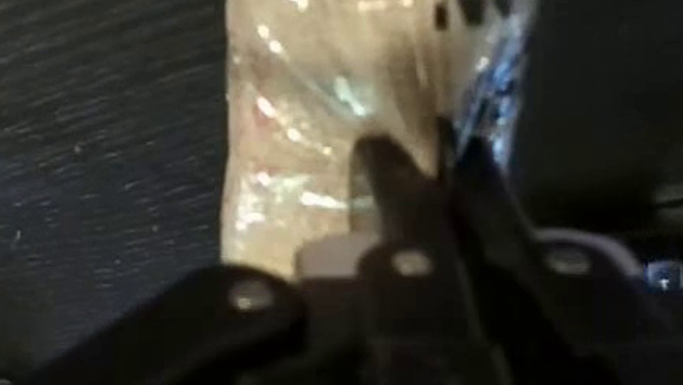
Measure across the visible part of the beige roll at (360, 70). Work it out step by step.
True span ≈ 4.6 cm
Endpoints: (226, 68), (519, 74)
Span in pixels = sqrt((519 - 226)^2 + (74 - 68)^2) = 293 px
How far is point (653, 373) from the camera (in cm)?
10.1
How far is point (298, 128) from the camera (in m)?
0.177
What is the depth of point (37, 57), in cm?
42.0
